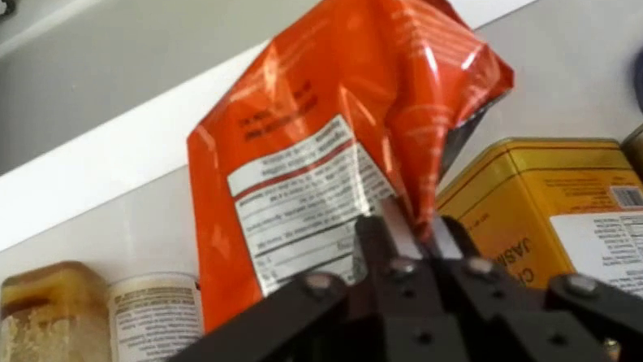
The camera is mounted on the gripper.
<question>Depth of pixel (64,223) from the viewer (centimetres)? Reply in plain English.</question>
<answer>24.8 centimetres or so.</answer>
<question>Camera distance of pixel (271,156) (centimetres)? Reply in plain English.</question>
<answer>I'd estimate 17.5 centimetres.</answer>
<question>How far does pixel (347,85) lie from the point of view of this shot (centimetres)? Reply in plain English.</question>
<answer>About 16.4 centimetres.</answer>
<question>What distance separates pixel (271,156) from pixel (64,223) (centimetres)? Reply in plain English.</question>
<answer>My estimate is 12.2 centimetres.</answer>
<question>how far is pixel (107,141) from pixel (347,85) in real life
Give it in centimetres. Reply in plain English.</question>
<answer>That's roughly 13.4 centimetres.</answer>
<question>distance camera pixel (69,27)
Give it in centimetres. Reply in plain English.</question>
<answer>About 62.4 centimetres from the camera.</answer>
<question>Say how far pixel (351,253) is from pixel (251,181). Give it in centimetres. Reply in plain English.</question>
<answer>Around 3.8 centimetres, point to point.</answer>
